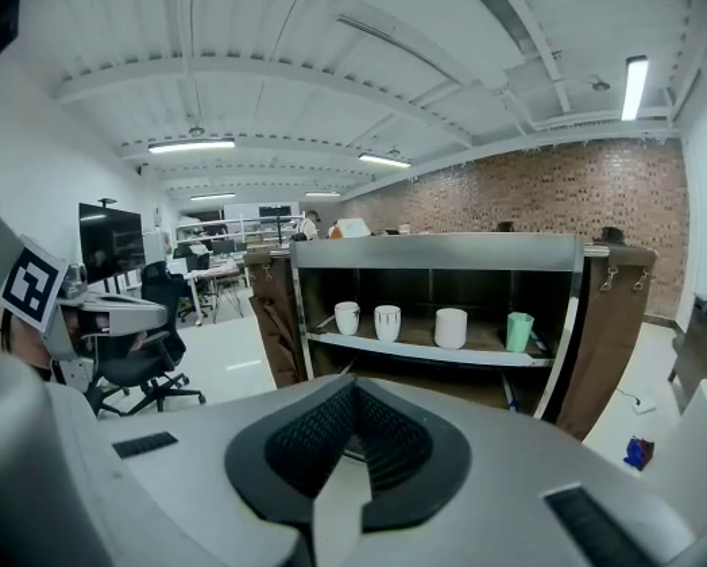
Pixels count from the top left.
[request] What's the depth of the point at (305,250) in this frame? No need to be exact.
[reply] 58 cm.
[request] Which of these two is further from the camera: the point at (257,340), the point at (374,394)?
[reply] The point at (257,340).
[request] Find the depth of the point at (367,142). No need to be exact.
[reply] 334 cm.
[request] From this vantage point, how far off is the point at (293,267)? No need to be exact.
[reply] 61 cm.
